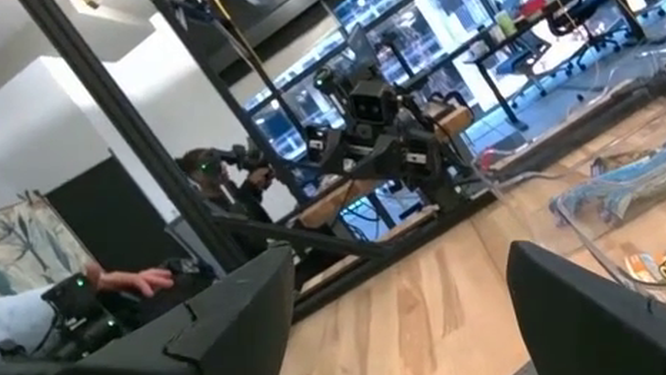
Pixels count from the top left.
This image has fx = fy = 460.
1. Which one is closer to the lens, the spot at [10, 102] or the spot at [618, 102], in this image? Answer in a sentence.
Weighing the spot at [10, 102] against the spot at [618, 102] for camera distance, the nearer is the spot at [618, 102].
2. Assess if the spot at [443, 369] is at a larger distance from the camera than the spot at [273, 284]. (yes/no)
yes
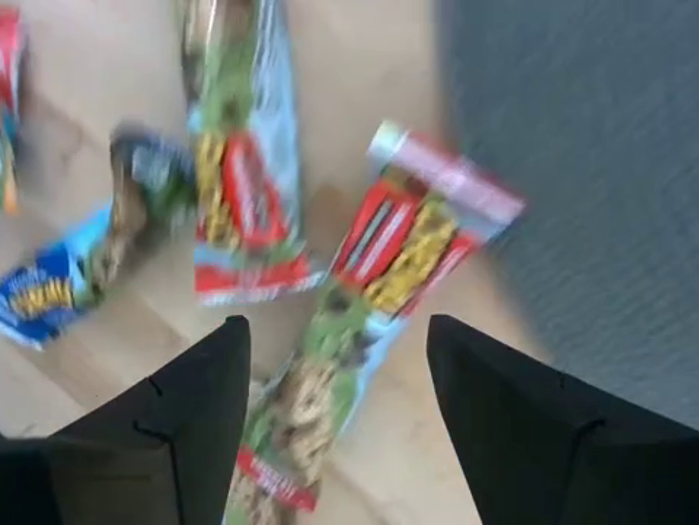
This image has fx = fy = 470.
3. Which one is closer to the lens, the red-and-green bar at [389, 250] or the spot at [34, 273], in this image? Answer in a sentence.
Weighing the red-and-green bar at [389, 250] against the spot at [34, 273] for camera distance, the nearer is the red-and-green bar at [389, 250].
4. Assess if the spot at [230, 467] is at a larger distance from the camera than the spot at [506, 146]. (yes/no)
no
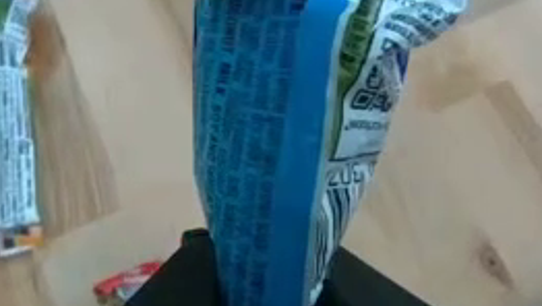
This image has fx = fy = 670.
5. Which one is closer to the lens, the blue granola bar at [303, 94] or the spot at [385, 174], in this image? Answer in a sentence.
Weighing the blue granola bar at [303, 94] against the spot at [385, 174] for camera distance, the nearer is the blue granola bar at [303, 94].
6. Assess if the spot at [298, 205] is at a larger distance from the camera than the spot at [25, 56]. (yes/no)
no
